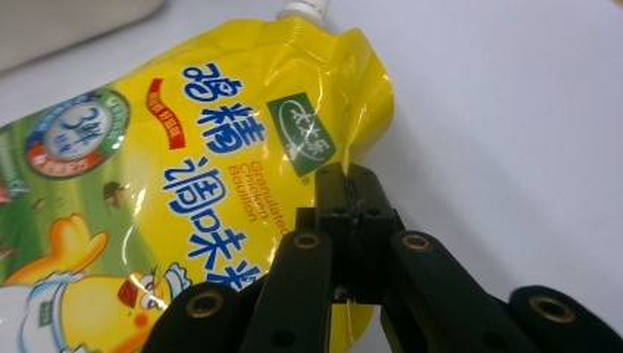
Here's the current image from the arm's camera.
- Tell me if the yellow bouillon pouch near (184, 169) is nearer to the camera than 20 cm. Answer yes or no.
- yes
- What's the camera's distance to the spot at (309, 153)?
- approximately 11.2 cm
- which one closer to camera, the spot at (575, 214) or the spot at (512, 71)?
- the spot at (575, 214)
- For the spot at (450, 86) and the spot at (25, 249), how much farther from the camera is the first?
- approximately 6.0 cm
- For this image, determine the depth of the spot at (128, 125).
- approximately 12.7 cm
- For this image, determine the depth of the spot at (190, 268).
- approximately 10.9 cm
